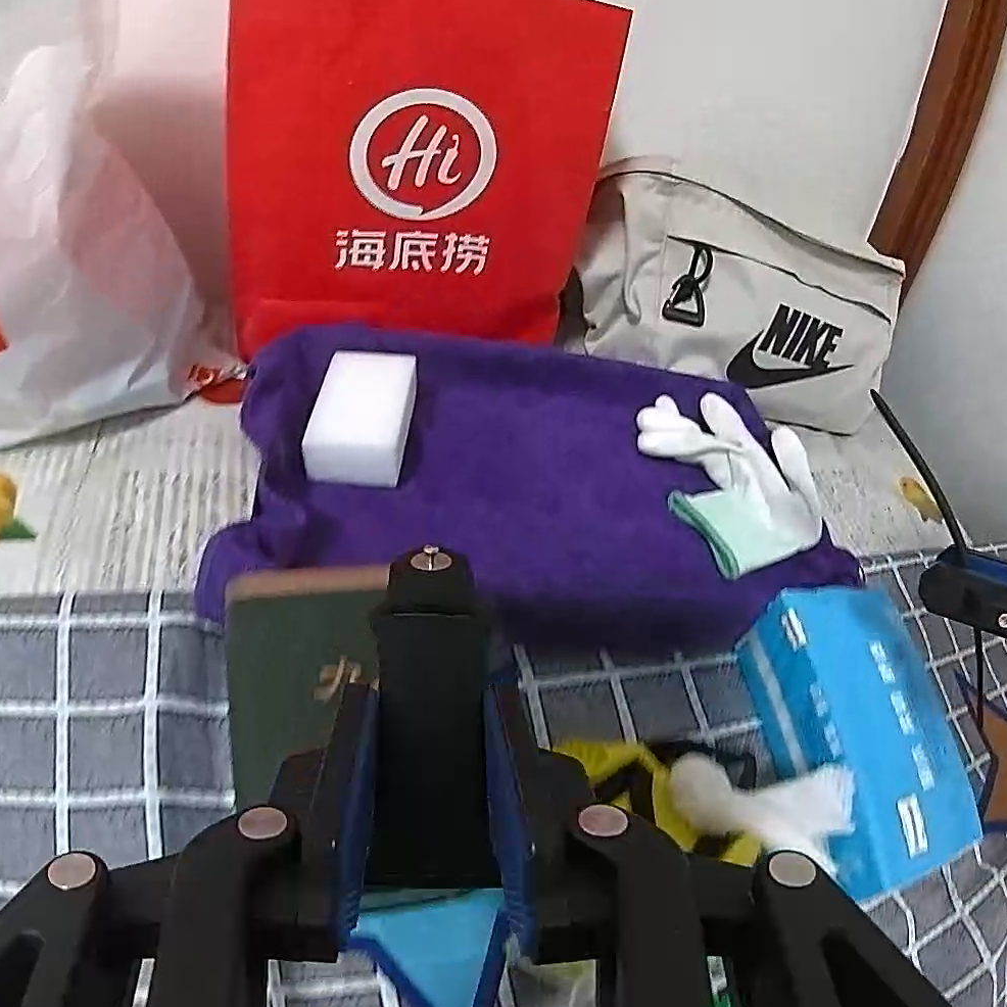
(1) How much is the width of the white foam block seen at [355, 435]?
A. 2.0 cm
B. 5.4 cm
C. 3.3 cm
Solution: B.
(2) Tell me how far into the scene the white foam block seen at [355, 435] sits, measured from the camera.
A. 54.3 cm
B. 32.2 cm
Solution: B.
